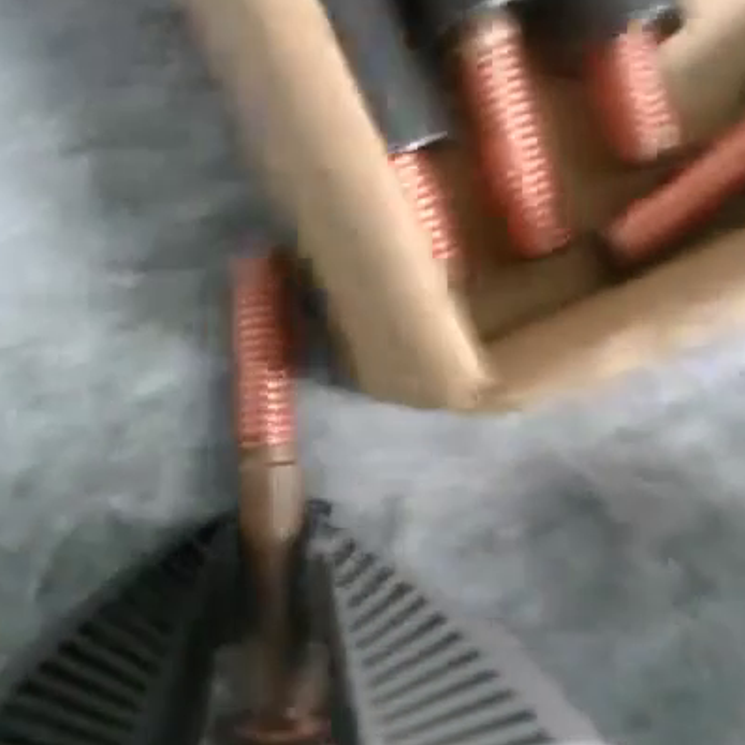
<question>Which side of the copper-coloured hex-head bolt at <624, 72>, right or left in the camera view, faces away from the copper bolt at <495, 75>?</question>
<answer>right</answer>
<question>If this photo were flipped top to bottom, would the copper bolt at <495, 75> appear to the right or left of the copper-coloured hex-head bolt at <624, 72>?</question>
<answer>left</answer>
